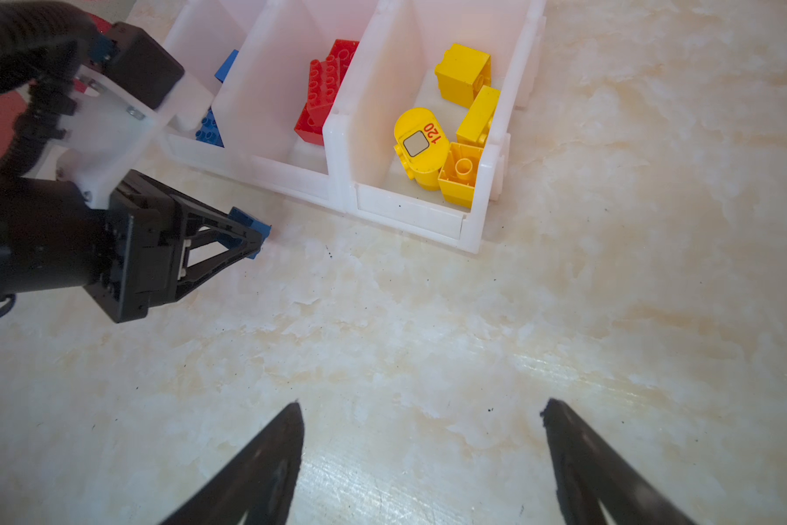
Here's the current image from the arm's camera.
Question for the scene: gripper goes 30 cm ahead in its facing direction — is the yellow container at x=421, y=146 still beyond it? (yes/no)
no
Give me the in-plane correction for aiming the gripper at the yellow container at x=421, y=146. Answer in a sentence.
To aim the arm at the yellow container at x=421, y=146, jog it 0.2 cm left and 5.4 cm up.
